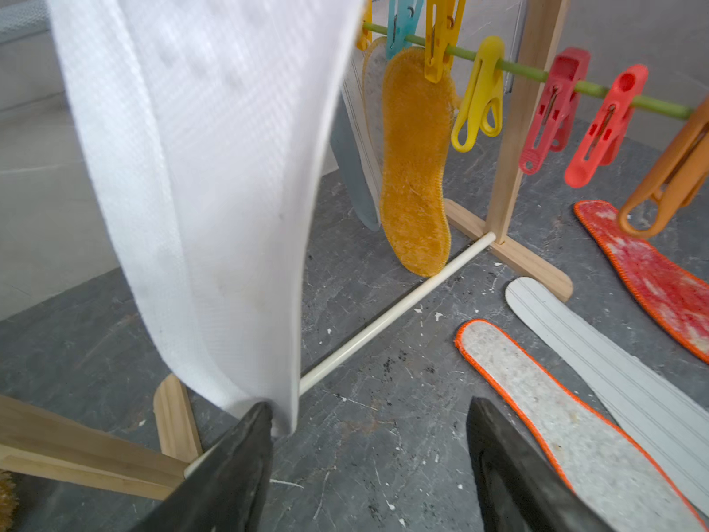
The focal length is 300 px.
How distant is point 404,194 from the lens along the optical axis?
10.90 inches

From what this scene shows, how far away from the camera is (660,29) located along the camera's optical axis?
1.491 ft

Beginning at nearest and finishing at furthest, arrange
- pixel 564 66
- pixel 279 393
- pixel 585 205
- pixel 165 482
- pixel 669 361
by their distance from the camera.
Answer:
pixel 279 393 → pixel 564 66 → pixel 165 482 → pixel 669 361 → pixel 585 205

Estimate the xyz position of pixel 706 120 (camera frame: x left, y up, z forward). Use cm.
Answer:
(-13.7, 5.3, 10.6)

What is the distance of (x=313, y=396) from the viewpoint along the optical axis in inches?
12.78

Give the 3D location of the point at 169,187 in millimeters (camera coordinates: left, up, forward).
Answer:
(41, 16, 68)

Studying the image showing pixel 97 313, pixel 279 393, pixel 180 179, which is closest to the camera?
pixel 180 179

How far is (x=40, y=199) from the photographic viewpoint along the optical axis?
1.395 feet

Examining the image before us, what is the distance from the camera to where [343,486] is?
0.892ft

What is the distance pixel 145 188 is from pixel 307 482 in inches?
11.39

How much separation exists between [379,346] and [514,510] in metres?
0.28

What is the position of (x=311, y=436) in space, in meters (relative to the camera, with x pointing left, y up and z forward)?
(0.041, -0.155, 0.301)

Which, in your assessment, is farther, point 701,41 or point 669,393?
point 701,41

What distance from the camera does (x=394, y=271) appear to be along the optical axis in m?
0.41

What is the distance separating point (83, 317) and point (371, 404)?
1.409 feet

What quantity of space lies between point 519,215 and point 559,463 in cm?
30.3

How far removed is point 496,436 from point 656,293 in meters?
0.39

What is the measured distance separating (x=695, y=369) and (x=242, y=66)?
1.428 ft

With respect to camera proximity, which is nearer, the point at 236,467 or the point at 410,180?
the point at 236,467

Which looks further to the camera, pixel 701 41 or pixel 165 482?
pixel 701 41

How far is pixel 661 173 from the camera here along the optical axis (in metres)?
0.12

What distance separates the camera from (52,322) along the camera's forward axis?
451mm

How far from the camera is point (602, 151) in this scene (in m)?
0.13
